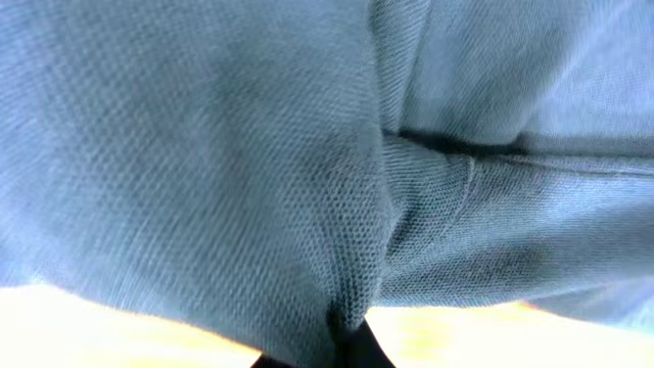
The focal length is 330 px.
point (308, 85) observed depth (inches) = 3.2
point (552, 16) z-depth (inches) = 3.7
lens-to-point (233, 257) distance (inches) = 2.9
viewer distance to point (120, 236) (inches) = 2.8
depth to point (628, 145) (inches) = 4.9
depth to point (416, 183) (inches) = 4.4
point (601, 76) distance from viewpoint (inches) = 4.2
